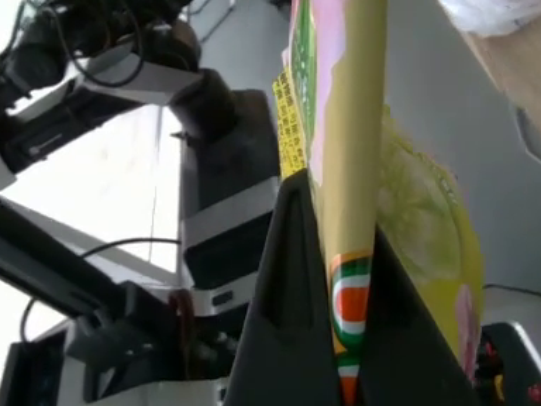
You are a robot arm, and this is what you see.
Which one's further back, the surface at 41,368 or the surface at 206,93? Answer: The surface at 206,93
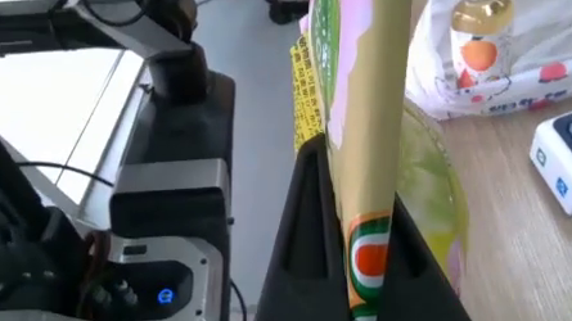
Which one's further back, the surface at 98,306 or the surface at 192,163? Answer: The surface at 192,163
